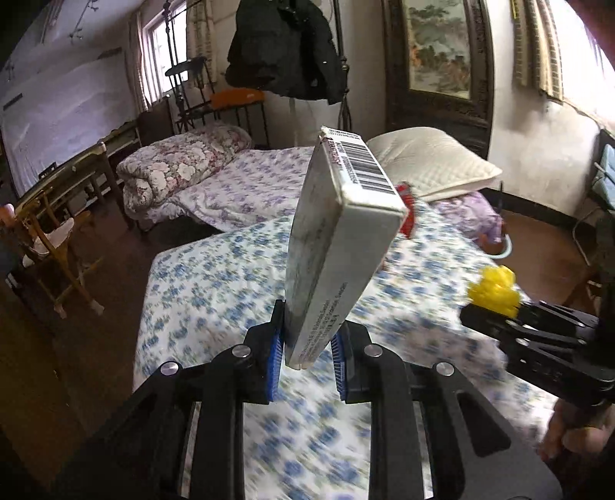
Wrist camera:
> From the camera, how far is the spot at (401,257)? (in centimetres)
30.1
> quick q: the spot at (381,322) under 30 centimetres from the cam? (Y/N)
Y
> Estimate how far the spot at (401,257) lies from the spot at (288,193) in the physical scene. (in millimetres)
561
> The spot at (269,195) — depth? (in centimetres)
79.3
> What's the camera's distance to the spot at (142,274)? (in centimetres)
109.6
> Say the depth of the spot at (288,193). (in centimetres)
79.0
